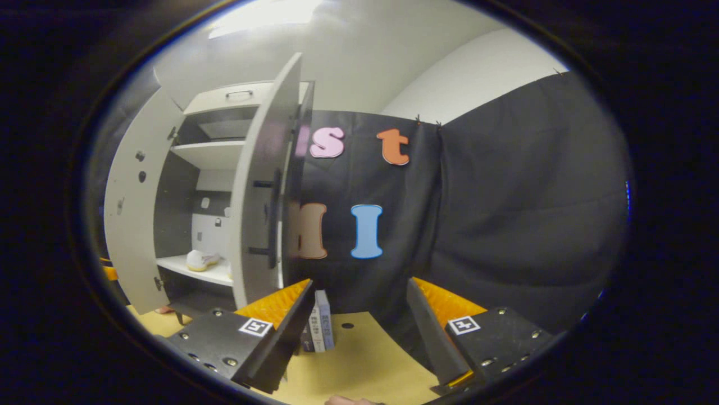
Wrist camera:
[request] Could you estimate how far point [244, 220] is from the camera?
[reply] 0.179m.
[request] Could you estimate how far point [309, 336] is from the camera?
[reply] 0.440m.
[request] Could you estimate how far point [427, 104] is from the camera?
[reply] 1.233m.
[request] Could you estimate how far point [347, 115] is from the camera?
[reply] 1.019m.
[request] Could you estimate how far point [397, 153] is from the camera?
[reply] 0.998m.
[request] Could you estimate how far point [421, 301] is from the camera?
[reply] 0.103m.
